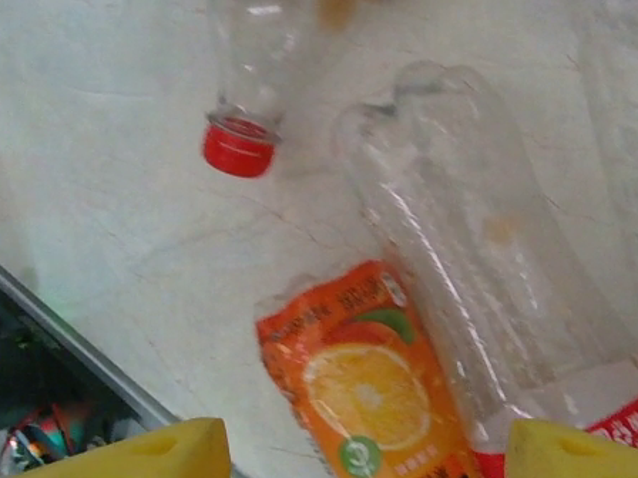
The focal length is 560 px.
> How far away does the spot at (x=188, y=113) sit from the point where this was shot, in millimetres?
301mm.
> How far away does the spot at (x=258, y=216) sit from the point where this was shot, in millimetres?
282mm.
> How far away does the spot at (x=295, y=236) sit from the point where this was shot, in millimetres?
270mm.
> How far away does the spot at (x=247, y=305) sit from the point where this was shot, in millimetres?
296mm.
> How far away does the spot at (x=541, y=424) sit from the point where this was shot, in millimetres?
84mm.
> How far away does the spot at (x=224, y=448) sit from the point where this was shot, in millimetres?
93mm.
